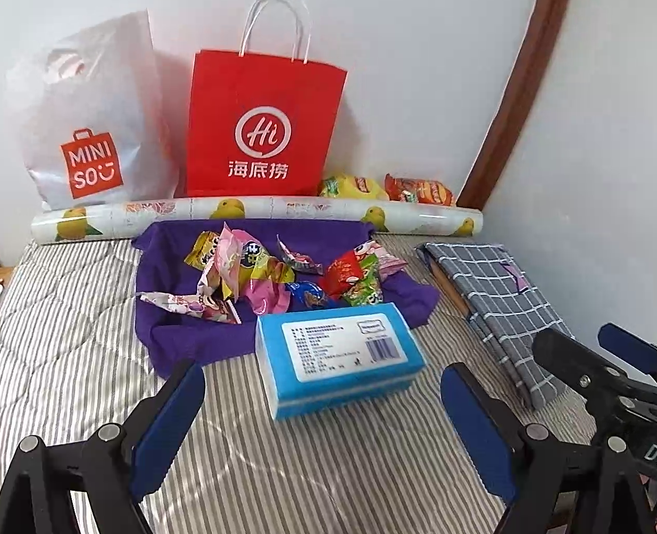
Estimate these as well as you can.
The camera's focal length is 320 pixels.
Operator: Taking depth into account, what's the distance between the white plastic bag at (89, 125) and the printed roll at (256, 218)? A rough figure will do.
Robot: The white plastic bag at (89, 125) and the printed roll at (256, 218) sit about 12 inches from each other.
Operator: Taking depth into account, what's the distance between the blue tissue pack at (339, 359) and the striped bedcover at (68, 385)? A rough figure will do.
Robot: The blue tissue pack at (339, 359) and the striped bedcover at (68, 385) sit about 11 inches from each other.
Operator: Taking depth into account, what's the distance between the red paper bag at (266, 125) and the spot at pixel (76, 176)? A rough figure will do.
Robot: The red paper bag at (266, 125) and the spot at pixel (76, 176) sit about 12 inches from each other.
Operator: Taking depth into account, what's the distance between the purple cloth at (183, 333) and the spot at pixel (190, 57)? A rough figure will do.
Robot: The purple cloth at (183, 333) and the spot at pixel (190, 57) sit about 17 inches from each other.
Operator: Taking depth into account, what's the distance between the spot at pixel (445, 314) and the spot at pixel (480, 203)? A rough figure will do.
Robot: The spot at pixel (445, 314) and the spot at pixel (480, 203) sit about 19 inches from each other.
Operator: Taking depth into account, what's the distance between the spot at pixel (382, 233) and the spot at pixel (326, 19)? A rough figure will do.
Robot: The spot at pixel (382, 233) and the spot at pixel (326, 19) sit about 16 inches from each other.
